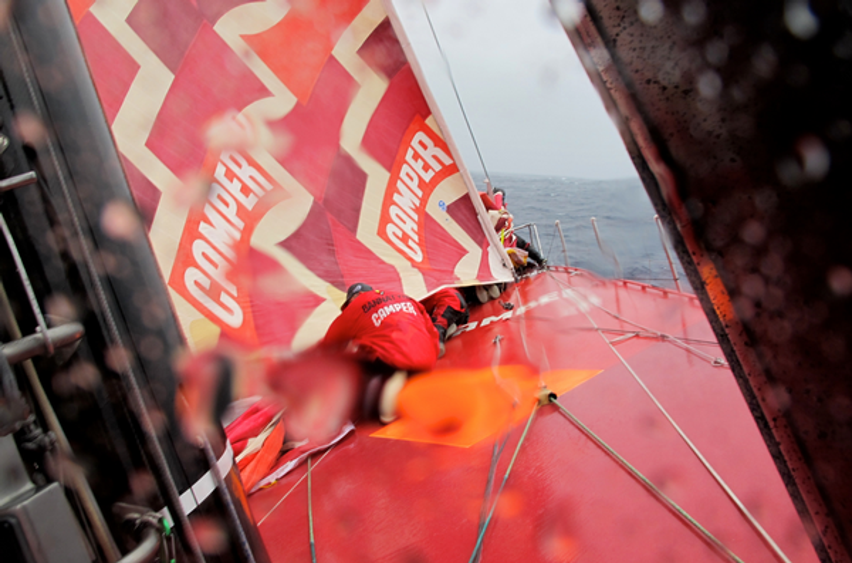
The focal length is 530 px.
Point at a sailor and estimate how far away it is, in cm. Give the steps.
Pixel: (384, 341)
Endpoints: (364, 283), (395, 417)
Size in the image = sqrt((395 - 364)^2 + (417 - 283)^2) = 138 px
True size ≈ 85.0 cm
Distance from the camera = focal length * true size / size in the image = 530 * 85.0 / 138 = 326.4 cm
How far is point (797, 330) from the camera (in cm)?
95.3
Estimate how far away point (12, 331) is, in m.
1.099
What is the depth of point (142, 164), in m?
3.791
